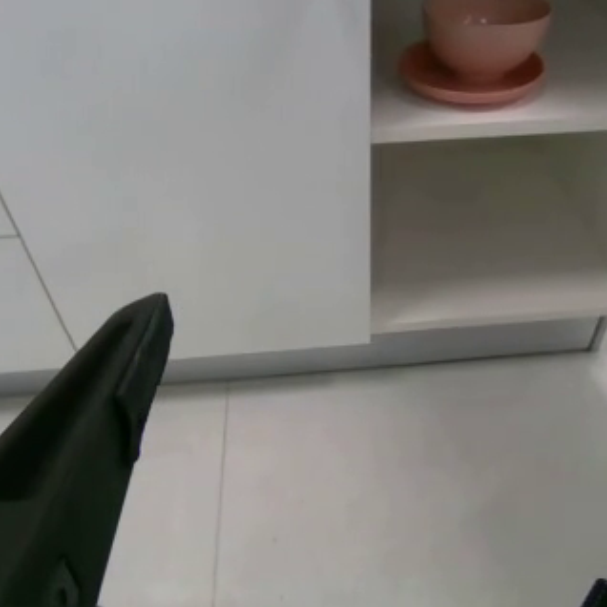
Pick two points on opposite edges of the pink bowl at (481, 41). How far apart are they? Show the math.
Actual span ≈ 12.1 cm
Edge pixels: (430, 41), (541, 41)
Span in the image = 541 - 430 = 111 px
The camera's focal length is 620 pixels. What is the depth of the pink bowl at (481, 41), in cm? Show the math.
Depth = focal length × actual span / span in the image = 620 × 12.1 / 111 = 67.6 cm
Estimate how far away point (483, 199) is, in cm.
101.1
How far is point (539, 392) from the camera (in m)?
0.910
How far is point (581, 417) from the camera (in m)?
0.883
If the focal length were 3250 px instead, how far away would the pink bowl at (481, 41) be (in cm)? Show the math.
Depth = focal length × actual span / span in the image = 3250 × 12.1 / 111 = 354.3 cm
